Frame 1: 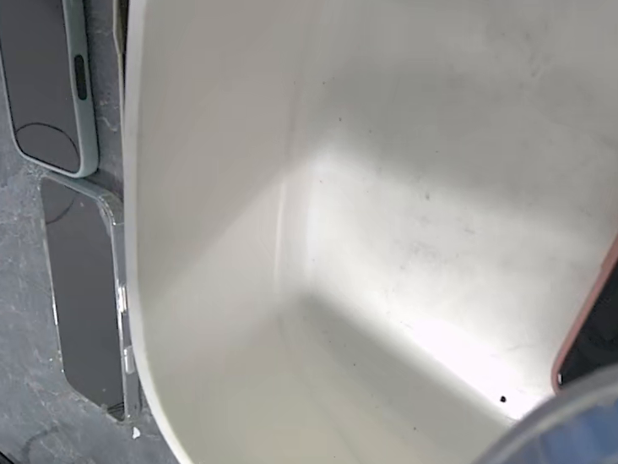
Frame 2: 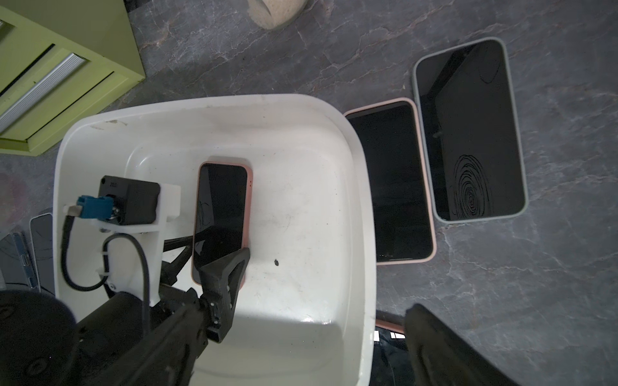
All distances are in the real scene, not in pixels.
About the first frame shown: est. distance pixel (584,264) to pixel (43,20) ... 299 millimeters
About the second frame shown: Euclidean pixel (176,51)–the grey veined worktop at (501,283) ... 457 millimeters
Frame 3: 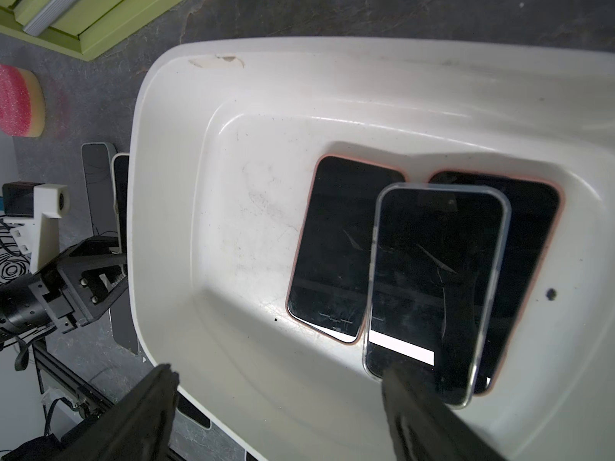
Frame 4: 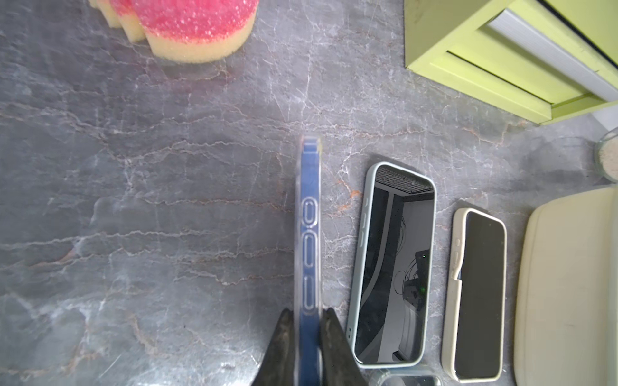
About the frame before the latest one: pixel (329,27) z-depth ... 208 millimeters
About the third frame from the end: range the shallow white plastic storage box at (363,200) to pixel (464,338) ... 179 millimeters
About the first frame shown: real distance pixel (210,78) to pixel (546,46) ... 110 millimeters
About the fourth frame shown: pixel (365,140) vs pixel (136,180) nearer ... pixel (136,180)
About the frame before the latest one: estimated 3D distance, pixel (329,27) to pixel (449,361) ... 254 millimeters
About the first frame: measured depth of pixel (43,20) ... 336 millimeters
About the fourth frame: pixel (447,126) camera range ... 235 millimeters
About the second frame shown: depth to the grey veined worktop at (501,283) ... 201 millimeters
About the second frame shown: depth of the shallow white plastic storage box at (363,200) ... 158 millimeters
